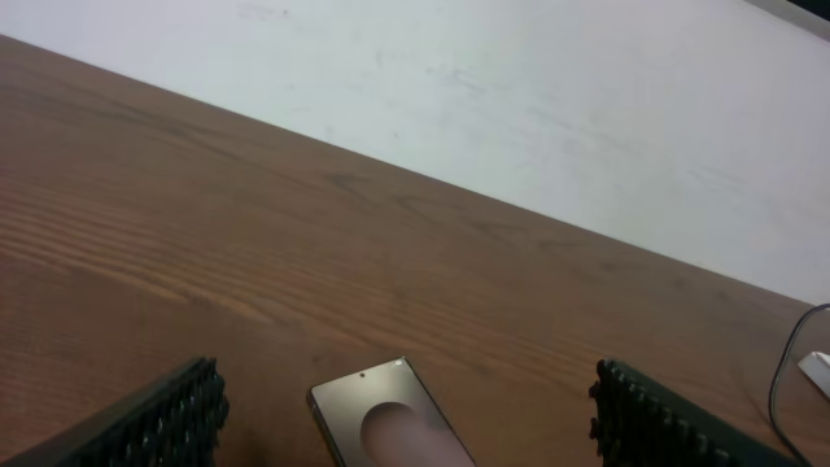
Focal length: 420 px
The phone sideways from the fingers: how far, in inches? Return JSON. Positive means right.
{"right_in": -0.8}

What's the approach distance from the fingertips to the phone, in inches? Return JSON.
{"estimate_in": 4.3}

